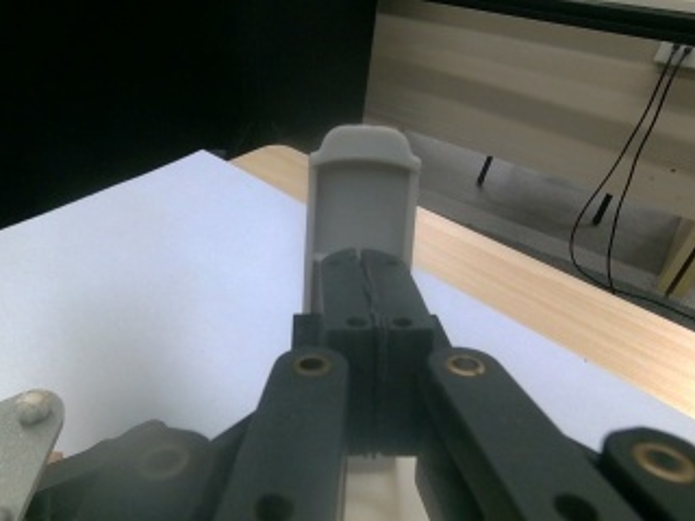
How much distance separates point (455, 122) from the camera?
1436 mm

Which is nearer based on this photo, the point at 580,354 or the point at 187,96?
the point at 580,354

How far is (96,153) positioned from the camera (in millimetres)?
727

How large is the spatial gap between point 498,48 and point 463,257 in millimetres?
1064

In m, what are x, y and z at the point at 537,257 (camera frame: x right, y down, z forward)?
(0.587, -0.010, 1.505)

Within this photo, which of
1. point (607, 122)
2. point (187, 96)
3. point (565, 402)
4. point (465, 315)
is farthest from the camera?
point (607, 122)

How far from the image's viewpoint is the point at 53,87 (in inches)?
24.93

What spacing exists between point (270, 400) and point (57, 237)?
37.8 cm

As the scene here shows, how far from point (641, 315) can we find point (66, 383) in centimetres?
39.3

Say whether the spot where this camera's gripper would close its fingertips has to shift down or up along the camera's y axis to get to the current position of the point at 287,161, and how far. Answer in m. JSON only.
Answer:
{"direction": "up", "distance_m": 0.116}

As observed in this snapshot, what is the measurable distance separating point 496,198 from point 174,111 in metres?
1.265

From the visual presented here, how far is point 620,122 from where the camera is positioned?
3.911 feet

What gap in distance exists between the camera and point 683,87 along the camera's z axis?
3.602 ft

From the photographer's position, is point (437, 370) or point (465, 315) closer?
point (437, 370)

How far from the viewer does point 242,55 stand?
87.8 cm

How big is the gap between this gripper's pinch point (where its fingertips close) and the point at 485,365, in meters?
0.047

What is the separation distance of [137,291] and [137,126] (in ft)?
1.800

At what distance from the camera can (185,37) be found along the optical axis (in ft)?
2.513

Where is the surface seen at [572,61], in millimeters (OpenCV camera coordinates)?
(548, -487, 1186)

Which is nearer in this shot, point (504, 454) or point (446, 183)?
point (504, 454)

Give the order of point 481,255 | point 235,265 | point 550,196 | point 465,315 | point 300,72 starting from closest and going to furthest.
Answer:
point 465,315 < point 235,265 < point 481,255 < point 300,72 < point 550,196

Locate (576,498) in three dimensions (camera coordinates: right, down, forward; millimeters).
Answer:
(22, 23, 47)

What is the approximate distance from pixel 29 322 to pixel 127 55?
1.820ft

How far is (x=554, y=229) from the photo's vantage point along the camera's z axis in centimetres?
161.5

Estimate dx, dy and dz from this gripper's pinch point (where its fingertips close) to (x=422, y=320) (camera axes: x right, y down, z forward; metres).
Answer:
(0.012, 0.004, -0.028)

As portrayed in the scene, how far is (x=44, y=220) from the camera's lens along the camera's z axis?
1.248 feet

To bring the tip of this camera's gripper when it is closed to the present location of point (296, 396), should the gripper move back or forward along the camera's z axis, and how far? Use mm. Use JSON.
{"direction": "back", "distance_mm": 51}
